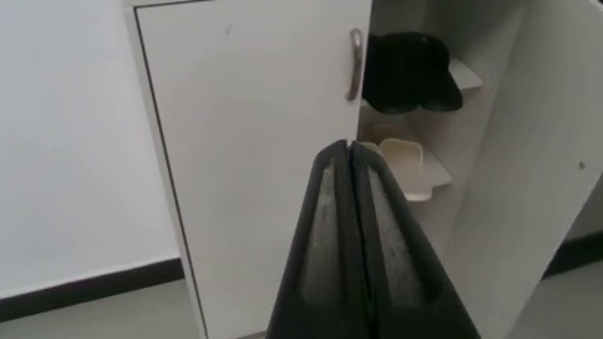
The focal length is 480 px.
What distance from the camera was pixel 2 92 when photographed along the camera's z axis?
836 millimetres

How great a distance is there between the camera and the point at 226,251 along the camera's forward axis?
2.577 feet

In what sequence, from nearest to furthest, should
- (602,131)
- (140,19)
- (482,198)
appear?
(140,19), (602,131), (482,198)

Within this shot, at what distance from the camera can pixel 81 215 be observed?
1.057 metres

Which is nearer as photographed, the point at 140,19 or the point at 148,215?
the point at 140,19

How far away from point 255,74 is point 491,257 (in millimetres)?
636

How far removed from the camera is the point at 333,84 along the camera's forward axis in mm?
649

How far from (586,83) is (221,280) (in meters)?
0.637

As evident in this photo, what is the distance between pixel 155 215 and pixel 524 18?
0.850 meters

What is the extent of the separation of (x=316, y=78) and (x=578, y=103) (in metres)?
0.377

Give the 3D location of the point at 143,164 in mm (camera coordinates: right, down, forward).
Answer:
(-331, -11, 1020)

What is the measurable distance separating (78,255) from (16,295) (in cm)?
18.0

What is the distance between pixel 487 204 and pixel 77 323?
3.231 ft

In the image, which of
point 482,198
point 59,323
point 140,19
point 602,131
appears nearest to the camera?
point 140,19

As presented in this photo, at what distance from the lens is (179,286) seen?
1.239 metres

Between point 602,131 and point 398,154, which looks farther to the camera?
point 398,154

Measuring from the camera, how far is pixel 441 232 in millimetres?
1079

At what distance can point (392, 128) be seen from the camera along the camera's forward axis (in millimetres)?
1122

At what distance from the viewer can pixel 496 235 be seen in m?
0.922

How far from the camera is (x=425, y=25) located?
1007mm

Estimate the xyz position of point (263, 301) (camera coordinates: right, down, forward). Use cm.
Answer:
(-7.3, 25.0, 91.2)

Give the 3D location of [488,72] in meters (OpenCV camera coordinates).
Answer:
(0.325, -0.168, 0.835)

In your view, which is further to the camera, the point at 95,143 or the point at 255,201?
the point at 95,143
